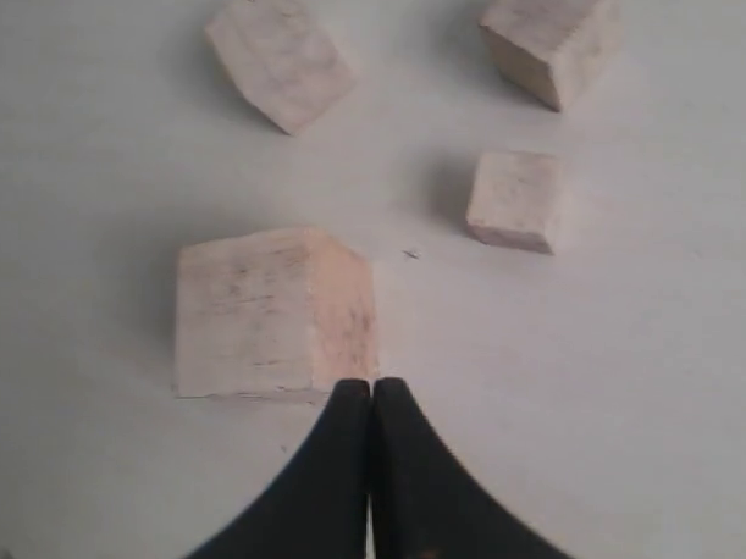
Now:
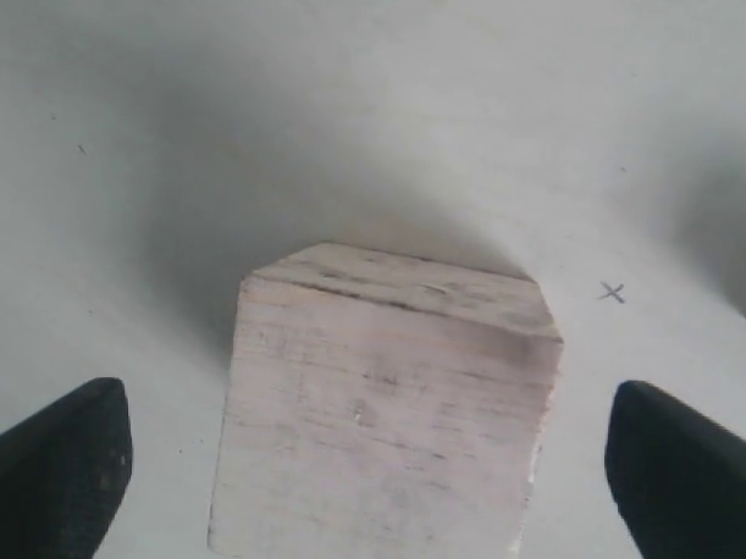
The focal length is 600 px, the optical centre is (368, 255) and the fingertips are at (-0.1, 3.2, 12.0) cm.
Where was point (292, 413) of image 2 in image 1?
[204, 304]
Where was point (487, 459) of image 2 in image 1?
[290, 289]
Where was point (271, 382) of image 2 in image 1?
[194, 292]
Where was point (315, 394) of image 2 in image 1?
[213, 290]
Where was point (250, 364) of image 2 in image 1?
[184, 287]
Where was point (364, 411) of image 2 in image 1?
[235, 290]
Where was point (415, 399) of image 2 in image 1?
[255, 273]
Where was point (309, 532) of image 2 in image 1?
[219, 364]
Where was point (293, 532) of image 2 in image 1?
[212, 367]
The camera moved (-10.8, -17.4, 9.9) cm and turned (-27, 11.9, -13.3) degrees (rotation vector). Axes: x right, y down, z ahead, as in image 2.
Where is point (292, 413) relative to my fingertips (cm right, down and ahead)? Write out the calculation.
Same point in image 1: (204, 304)
Lens distortion: small
With the camera's turn undone = (204, 304) rotated by (27, -11.9, 13.3) degrees = (63, -65)
Shift in y = -65 - 413 = -478 px
Pixels from centre = -65 - 255 = -320 px
Depth = (focal length * move down - pixels from centre * move ahead) / shift = (600 * (-17.4) - (-320) * 9.9) / (-478) = (-10440 - (-3168)) / (-478) = -7272 / (-478) = 15.2 cm
Right of the camera = (x - centre x) * depth / focal length = (292 - 368) * 15.2 / 600 = -1.9 cm
Down from the camera = (y - centre y) * depth / focal length = (413 - 255) * 15.2 / 600 = 4.0 cm
From the fingertips = (right, down, depth) - fingertips = (-1.9, 4.0, 15.2) - (-0.1, 3.2, 12.0) = (-1.8, 0.8, 3.2) cm
Would the fingertips close on that exact spot? no
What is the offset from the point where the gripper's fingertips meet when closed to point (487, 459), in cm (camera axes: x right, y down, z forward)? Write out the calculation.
Same point in image 1: (290, 289)
Lens distortion: small
With the camera's turn undone = (290, 289) rotated by (27, -11.9, 13.3) degrees = (171, -54)
Shift in y = -54 - 459 = -513 px
Pixels from centre = -54 - 255 = -309 px
Depth = (focal length * move down - pixels from centre * move ahead) / shift = (600 * (-17.4) - (-309) * 9.9) / (-513) = (-10440 - (-3059.1)) / (-513) = -7380.9 / (-513) = 14.4 cm
Right of the camera = (x - centre x) * depth / focal length = (487 - 368) * 14.4 / 600 = 2.9 cm
Down from the camera = (y - centre y) * depth / focal length = (459 - 255) * 14.4 / 600 = 4.9 cm
From the fingertips = (right, down, depth) - fingertips = (2.9, 4.9, 14.4) - (-0.1, 3.2, 12.0) = (3.0, 1.7, 2.4) cm
Would the fingertips close on that exact spot? no
